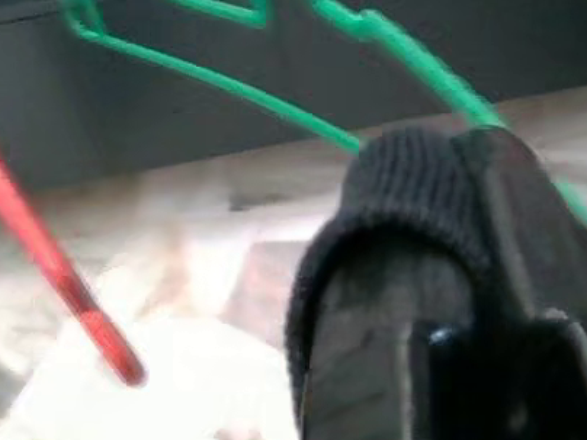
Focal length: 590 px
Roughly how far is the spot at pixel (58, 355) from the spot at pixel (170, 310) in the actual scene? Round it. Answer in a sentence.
They're about 8 inches apart.

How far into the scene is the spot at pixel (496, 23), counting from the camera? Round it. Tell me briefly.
Estimated at 36 inches.

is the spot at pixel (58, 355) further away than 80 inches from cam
no

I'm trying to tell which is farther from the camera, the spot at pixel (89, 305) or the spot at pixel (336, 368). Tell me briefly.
The spot at pixel (89, 305).

